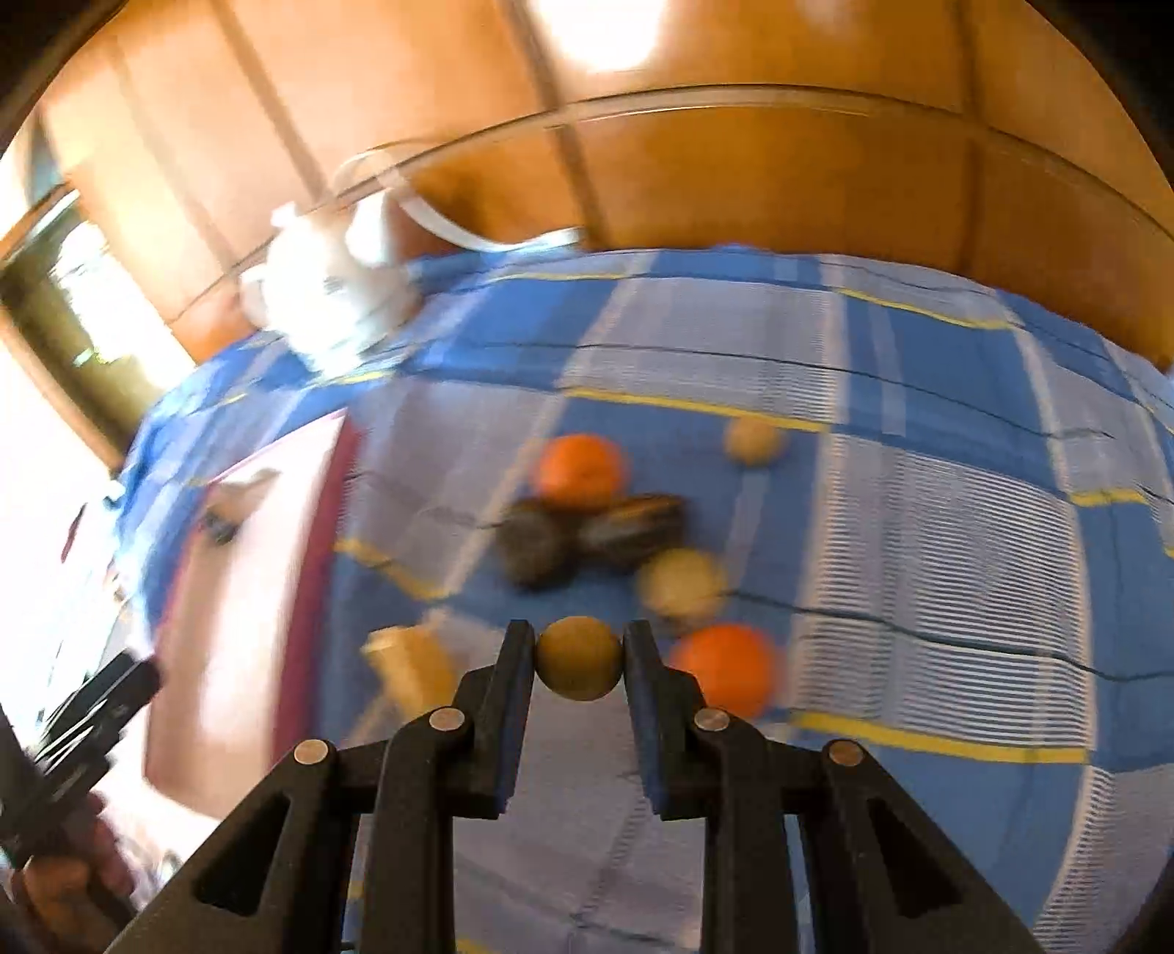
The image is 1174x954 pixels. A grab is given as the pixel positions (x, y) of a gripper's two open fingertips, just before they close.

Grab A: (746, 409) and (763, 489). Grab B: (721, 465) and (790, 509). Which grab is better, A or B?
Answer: A

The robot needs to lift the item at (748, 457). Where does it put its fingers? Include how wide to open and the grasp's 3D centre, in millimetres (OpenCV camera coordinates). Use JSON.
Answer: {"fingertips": [[709, 443], [797, 450]], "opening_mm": 47, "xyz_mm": [91, -34, 220]}

